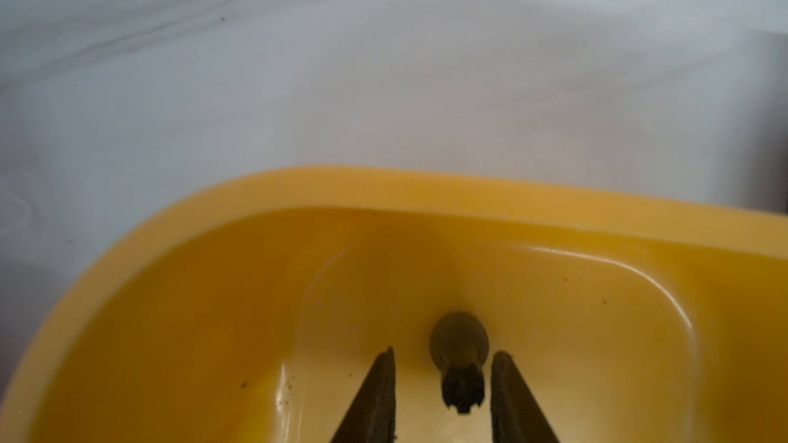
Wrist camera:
how much distance between gripper fingers and the yellow tray at (436, 192)
0.065 meters

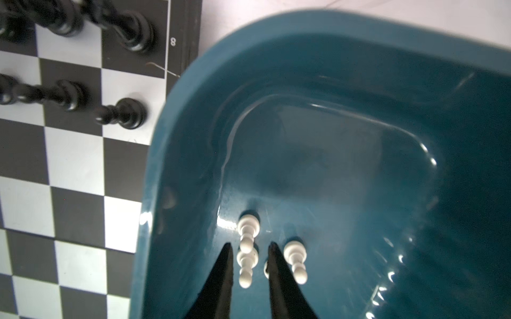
how much distance between gripper fingers and the spare pawns at (295, 255)
0.046 meters

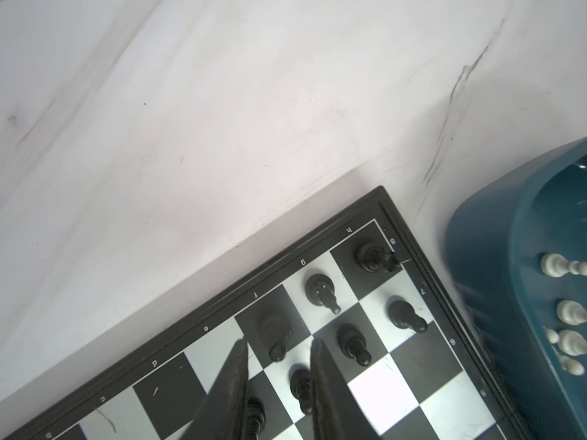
how much distance between gripper fingers and the black pawn at (301, 387)
0.067 meters

